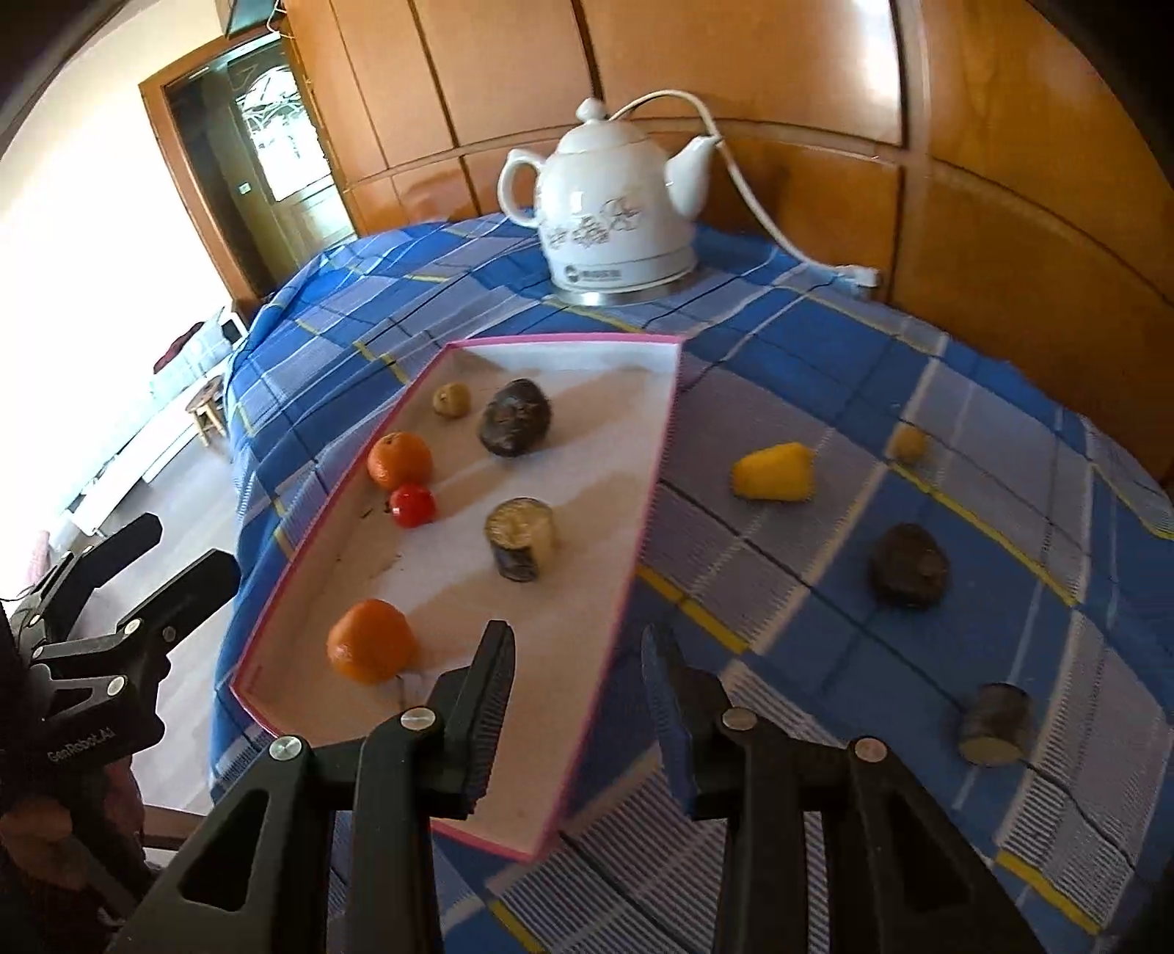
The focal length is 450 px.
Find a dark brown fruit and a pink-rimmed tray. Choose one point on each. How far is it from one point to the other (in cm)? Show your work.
Dark brown fruit: at (515, 422), depth ≈ 25.5 cm
Pink-rimmed tray: at (609, 389), depth ≈ 29.8 cm
Difference in the image plane ≈ 6.5 cm
Depth difference = 29.8 - 25.5 = 4.3 cm
Straight-line distance = √(difference in the image plane² + depth difference²) = √(6.5² + 4.3²) = 7.8 cm
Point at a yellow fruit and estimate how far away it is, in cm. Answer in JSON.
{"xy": [780, 472], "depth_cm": 20.9}
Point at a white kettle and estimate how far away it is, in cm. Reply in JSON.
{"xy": [617, 207], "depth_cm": 30.9}
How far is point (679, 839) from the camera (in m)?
0.138
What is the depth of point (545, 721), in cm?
17.6
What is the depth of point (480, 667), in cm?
9.4
